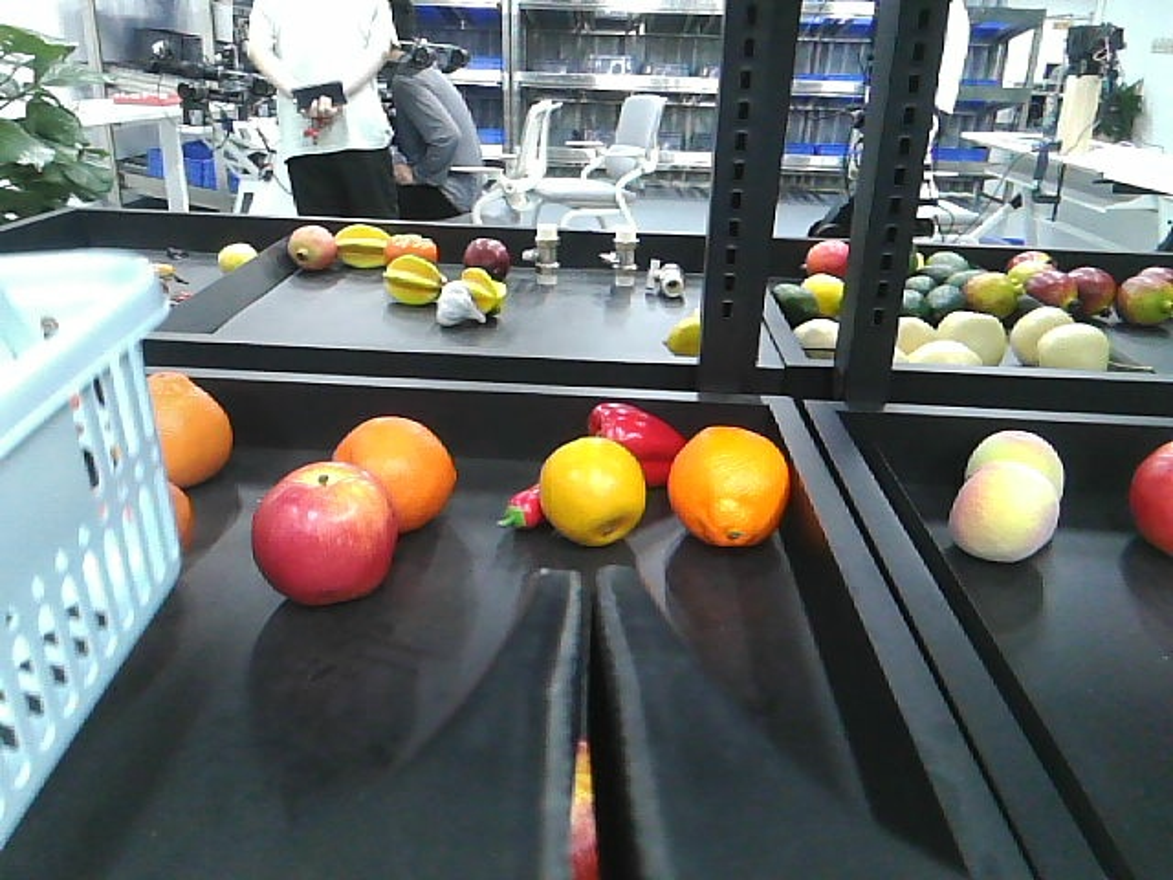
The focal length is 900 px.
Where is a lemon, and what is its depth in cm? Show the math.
Pixel: (592, 490)
Endpoints: (592, 437), (592, 545)
Size in the image = 545 − 437 = 108 px
Actual size ≈ 8.3 cm
Distance = focal length × actual size ÷ size in the image = 900 × 8.3 ÷ 108 = 69.2 cm
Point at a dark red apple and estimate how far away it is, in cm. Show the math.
Pixel: (486, 255)
Endpoints: (468, 247), (508, 265)
Size in the image = √((508 − 468)² + (265 − 247)²) = 44 px
Actual size ≈ 7.0 cm
Distance = focal length × actual size ÷ size in the image = 900 × 7.0 ÷ 44 = 143.2 cm
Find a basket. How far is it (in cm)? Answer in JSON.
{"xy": [87, 521], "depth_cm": 42.8}
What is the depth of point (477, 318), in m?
1.261
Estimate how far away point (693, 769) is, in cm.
7.3
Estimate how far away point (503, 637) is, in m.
0.599
